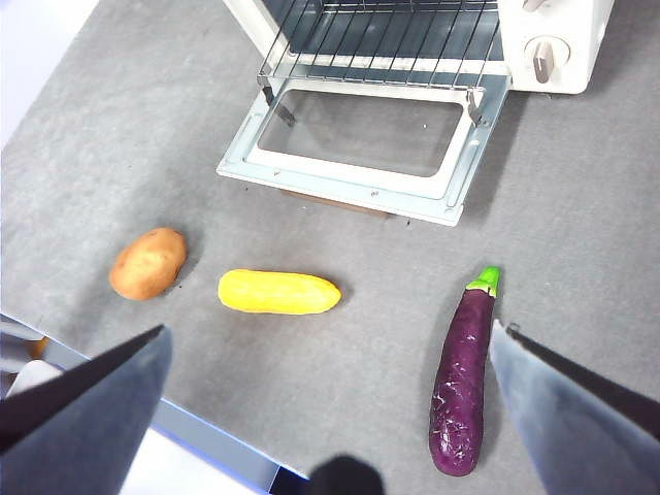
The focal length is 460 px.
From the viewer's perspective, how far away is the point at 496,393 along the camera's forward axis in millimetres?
381

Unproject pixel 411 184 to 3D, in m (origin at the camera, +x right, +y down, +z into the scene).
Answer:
(0.068, -0.058, 0.431)

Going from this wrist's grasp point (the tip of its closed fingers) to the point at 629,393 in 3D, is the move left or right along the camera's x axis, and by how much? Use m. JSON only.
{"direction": "right", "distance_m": 0.058}

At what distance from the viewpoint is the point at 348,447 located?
0.409 m

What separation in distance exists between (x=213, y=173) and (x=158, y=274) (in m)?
0.156

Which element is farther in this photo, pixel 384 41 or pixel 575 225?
pixel 384 41

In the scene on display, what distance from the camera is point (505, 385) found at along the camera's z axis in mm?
122

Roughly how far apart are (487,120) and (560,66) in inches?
2.80

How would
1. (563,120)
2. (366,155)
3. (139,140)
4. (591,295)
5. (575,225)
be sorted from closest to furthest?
1. (591,295)
2. (575,225)
3. (563,120)
4. (366,155)
5. (139,140)

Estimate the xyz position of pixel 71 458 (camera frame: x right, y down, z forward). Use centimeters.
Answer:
(-4.8, 3.9, 8.4)

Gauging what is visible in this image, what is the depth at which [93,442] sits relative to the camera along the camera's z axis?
0.091 meters

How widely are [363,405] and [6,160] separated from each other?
29.92 inches

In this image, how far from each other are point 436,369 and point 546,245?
0.145 m

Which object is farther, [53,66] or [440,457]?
[53,66]

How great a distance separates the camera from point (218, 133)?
24.66 inches

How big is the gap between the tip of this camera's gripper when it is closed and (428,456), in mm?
304

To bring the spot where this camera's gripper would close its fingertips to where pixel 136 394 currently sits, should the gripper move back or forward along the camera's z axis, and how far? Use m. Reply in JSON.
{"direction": "back", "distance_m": 0.018}

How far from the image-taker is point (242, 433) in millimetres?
450

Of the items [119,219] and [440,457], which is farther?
[119,219]

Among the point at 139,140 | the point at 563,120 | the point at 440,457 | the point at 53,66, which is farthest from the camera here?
the point at 53,66

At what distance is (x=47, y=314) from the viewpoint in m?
0.614

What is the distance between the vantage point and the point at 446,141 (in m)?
0.488

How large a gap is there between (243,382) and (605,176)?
39.0 centimetres

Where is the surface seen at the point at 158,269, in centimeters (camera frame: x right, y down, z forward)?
(-19.9, 2.6, 51.6)

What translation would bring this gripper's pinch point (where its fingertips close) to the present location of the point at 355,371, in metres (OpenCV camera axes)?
(0.015, 0.087, 0.308)

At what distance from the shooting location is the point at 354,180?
0.458 metres

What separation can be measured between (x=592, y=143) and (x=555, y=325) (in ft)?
0.570
